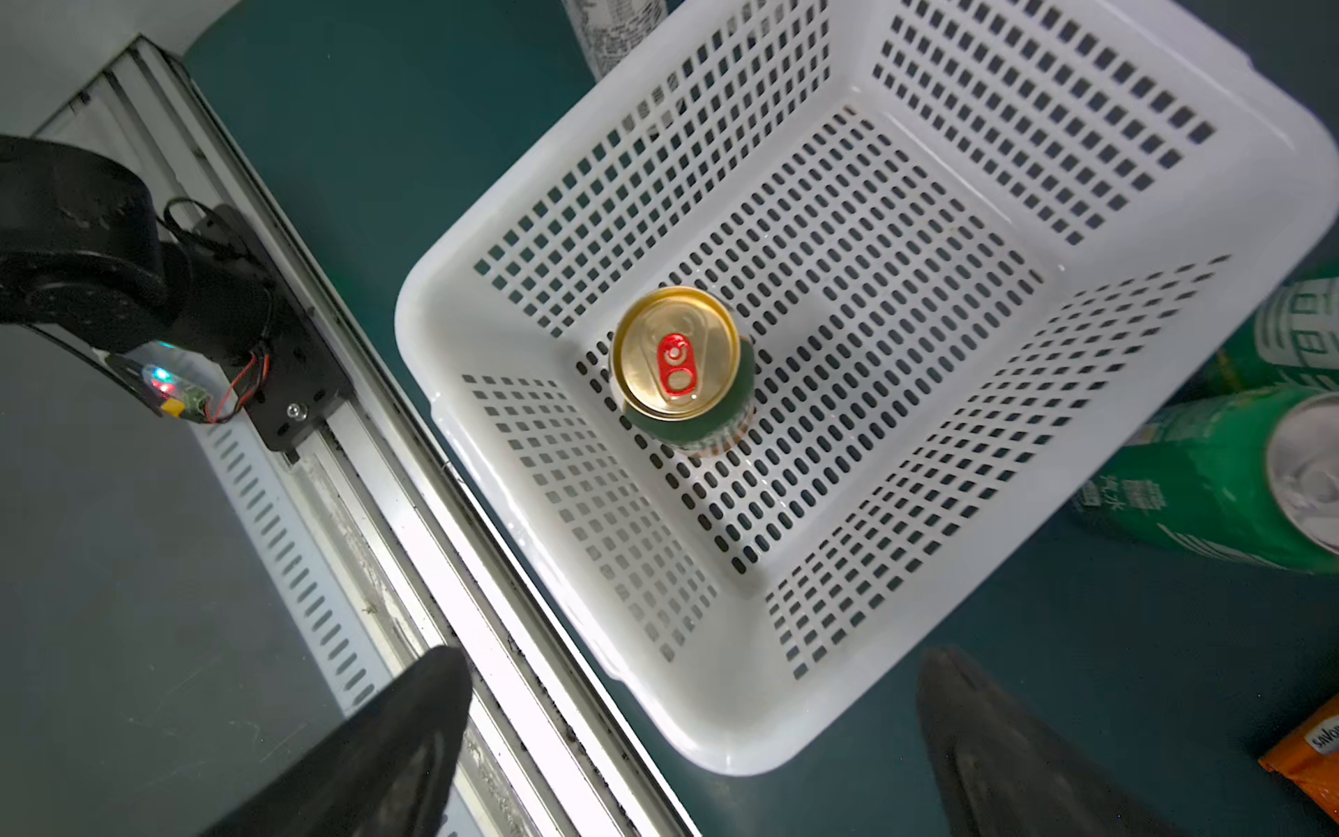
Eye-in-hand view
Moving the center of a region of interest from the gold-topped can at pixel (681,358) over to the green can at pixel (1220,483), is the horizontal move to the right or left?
Right
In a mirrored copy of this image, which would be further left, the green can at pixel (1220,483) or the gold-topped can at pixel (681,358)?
The green can
